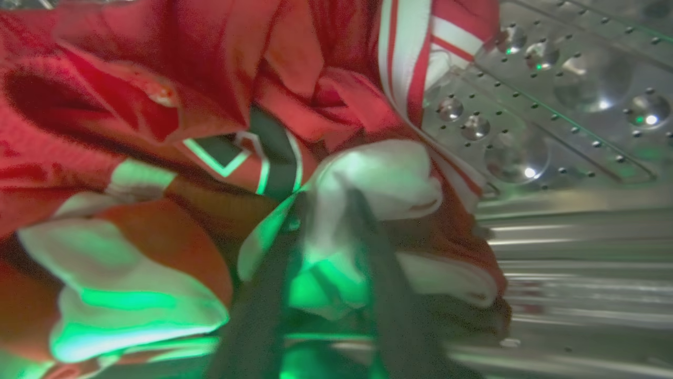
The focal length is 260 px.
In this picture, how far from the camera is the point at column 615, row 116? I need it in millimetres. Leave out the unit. 191
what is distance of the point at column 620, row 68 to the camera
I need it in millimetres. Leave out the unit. 192
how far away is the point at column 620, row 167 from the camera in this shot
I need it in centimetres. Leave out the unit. 18.9
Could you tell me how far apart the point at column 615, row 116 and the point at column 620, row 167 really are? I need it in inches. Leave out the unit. 1.6
